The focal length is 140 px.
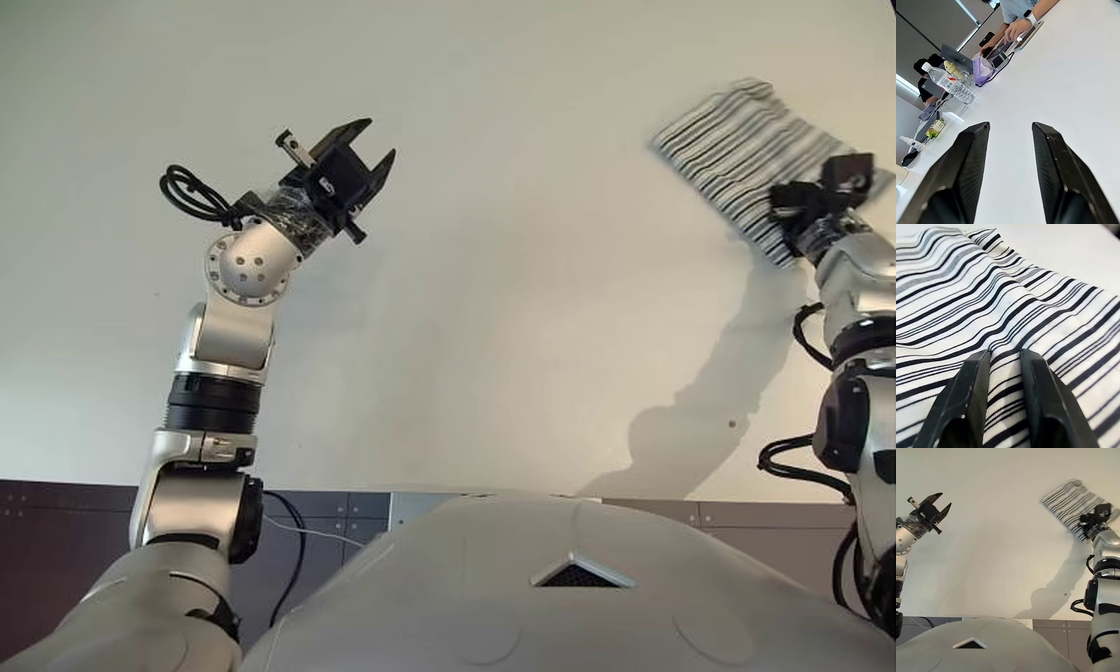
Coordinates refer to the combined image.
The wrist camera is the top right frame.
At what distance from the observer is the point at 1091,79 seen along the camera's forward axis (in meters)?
0.212

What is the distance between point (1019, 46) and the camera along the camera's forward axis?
0.580m

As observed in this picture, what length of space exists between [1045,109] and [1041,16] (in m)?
0.629

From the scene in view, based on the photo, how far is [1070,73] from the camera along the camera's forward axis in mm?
256

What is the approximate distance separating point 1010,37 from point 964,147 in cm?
73.4

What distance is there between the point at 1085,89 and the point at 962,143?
0.655 ft

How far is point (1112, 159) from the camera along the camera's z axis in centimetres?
12.7

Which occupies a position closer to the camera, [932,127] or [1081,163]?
[1081,163]

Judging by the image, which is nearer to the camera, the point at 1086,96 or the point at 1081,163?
the point at 1081,163

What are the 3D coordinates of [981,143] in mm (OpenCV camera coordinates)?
(-15, 18, 81)

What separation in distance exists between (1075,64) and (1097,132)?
0.517 feet

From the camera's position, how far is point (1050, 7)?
2.135 ft

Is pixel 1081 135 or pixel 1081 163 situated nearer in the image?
pixel 1081 163

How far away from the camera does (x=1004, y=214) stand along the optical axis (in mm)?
167

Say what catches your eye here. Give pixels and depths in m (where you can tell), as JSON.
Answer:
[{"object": "laptop", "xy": [956, 52], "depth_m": 0.683}, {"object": "water bottle", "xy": [946, 79]}]

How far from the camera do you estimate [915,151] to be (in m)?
0.672

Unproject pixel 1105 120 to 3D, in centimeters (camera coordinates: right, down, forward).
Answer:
(11.2, 0.9, 15.6)

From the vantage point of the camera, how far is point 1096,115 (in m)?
0.167
